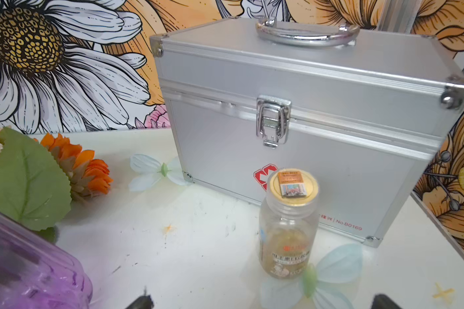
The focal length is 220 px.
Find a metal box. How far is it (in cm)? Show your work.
Pixel: (351, 111)
Edge pixels: (153, 52), (435, 153)
Size in pixels = √((435 − 153)² + (153 − 52)²) = 300 px
Actual size ≈ 24.9 cm
Depth = focal length × actual size ÷ size in pixels = 220 × 24.9 ÷ 300 = 18.3 cm
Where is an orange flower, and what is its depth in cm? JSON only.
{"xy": [85, 170], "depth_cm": 25.1}
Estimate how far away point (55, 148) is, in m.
0.240
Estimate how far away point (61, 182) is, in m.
0.233
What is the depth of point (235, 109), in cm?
20.6
